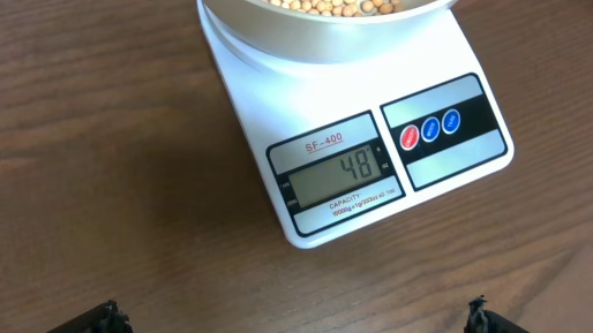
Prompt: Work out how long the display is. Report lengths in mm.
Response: 51 mm

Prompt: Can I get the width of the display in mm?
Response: 21 mm

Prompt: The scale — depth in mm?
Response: 221 mm

